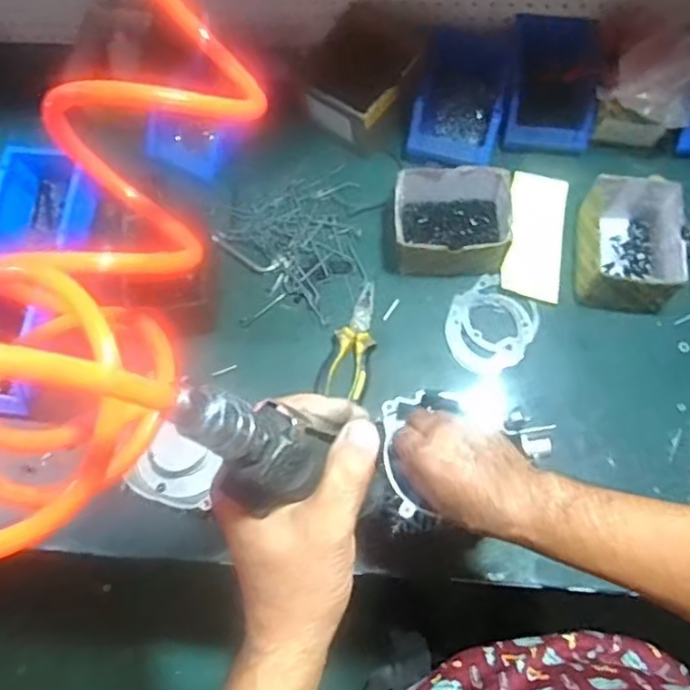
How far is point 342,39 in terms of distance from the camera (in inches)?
34.30

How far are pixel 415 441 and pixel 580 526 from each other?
5.68 inches

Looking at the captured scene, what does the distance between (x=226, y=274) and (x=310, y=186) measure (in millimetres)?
175

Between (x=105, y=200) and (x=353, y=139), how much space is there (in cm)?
35.3

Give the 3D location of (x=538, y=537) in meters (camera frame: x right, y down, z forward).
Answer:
(0.146, 0.142, 0.482)

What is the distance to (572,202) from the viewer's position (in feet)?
3.016

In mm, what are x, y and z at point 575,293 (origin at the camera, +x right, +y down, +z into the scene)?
(310, -72, 845)

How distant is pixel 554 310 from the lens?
0.845 metres

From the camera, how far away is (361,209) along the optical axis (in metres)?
0.890

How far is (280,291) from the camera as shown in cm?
86.3

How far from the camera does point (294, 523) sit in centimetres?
32.9

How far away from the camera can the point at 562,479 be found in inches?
19.47

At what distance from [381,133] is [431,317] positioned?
271 millimetres

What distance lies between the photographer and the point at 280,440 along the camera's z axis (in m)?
0.300

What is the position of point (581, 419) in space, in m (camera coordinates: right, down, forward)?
(0.298, 0.091, 0.799)

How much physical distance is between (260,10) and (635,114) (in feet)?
1.778

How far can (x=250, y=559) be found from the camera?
13.08 inches

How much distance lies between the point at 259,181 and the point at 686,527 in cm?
69.4
